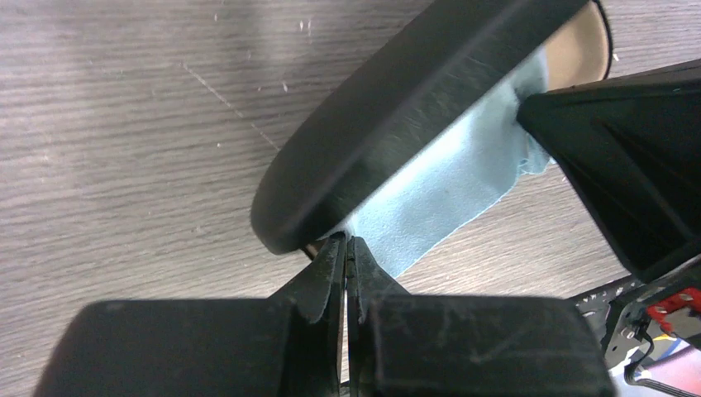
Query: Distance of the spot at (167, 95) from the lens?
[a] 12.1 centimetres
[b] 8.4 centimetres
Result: [a]
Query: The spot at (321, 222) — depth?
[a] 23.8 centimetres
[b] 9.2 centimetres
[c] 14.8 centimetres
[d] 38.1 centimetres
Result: [b]
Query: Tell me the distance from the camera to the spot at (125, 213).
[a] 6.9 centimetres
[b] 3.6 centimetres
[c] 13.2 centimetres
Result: [c]
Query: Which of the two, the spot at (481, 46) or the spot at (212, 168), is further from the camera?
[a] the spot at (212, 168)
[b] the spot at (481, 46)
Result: [a]
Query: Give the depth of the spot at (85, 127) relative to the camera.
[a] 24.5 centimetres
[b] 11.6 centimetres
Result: [b]
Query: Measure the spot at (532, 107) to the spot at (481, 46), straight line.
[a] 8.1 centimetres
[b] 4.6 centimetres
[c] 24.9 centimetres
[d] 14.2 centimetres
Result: [a]
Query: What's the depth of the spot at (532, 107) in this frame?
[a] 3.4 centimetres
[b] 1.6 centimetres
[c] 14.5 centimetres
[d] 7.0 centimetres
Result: [c]
